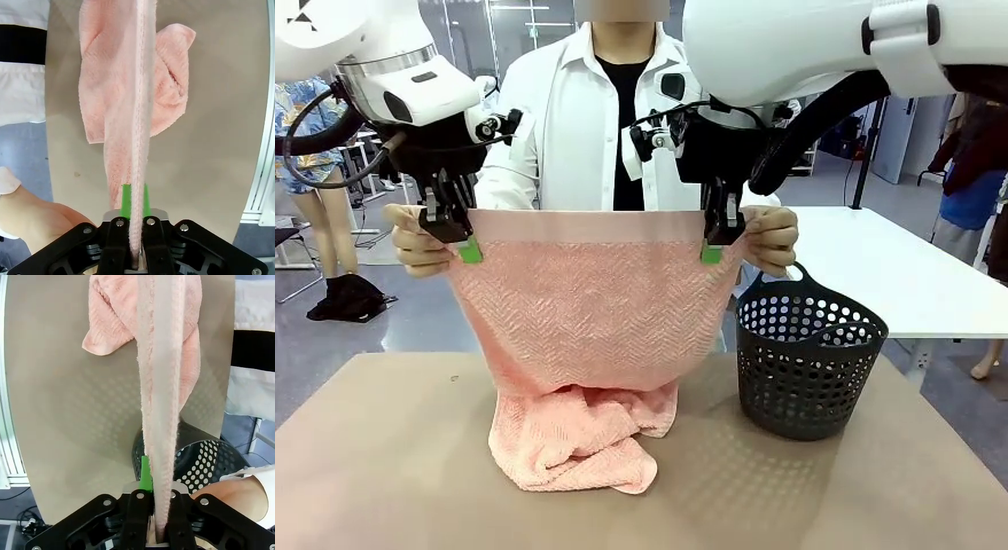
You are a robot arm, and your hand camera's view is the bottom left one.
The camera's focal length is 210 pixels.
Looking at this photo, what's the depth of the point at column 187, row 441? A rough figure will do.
Roughly 39 cm from the viewpoint.

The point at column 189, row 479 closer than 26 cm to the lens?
no

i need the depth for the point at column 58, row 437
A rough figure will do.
Roughly 51 cm.

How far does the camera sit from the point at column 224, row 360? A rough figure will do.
About 54 cm.

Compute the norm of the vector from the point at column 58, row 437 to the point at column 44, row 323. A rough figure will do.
About 28 cm.

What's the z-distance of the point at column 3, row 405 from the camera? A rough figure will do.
Looks like 57 cm.

